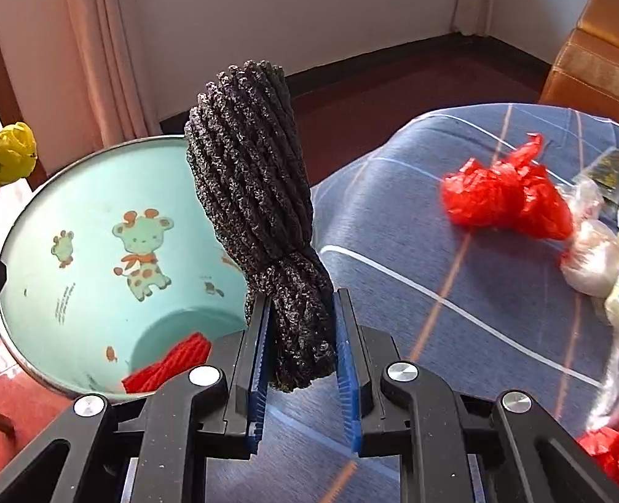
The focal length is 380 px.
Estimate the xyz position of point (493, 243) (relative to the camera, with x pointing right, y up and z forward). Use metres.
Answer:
(0.118, 0.002, 0.224)

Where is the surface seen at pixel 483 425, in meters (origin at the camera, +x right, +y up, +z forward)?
(0.037, -0.038, 0.069)

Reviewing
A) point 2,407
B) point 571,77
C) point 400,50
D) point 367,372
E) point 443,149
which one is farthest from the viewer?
point 400,50

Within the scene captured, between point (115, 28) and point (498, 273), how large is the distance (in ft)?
3.185

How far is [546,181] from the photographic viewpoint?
20.4 cm

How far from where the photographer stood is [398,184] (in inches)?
9.79

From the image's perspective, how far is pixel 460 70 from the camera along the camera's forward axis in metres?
1.934

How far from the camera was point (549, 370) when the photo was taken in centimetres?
17.2

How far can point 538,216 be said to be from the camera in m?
0.201

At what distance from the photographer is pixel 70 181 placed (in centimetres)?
26.1

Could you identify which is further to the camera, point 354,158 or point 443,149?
point 354,158

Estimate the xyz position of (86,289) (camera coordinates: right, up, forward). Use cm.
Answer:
(-20.9, -4.1, 31.4)

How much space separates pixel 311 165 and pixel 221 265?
92.1 cm

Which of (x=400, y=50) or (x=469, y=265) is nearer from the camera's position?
(x=469, y=265)

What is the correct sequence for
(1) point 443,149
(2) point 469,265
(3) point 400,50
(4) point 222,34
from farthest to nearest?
(3) point 400,50 → (4) point 222,34 → (1) point 443,149 → (2) point 469,265

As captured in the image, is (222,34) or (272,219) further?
(222,34)

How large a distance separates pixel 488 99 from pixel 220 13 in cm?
141.7

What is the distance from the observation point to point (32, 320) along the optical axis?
0.218m

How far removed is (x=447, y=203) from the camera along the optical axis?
0.219 meters

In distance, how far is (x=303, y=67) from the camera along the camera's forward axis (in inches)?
57.57

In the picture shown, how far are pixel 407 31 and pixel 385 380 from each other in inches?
84.30

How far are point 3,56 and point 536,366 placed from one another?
1.174m

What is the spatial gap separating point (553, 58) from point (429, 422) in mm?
2718
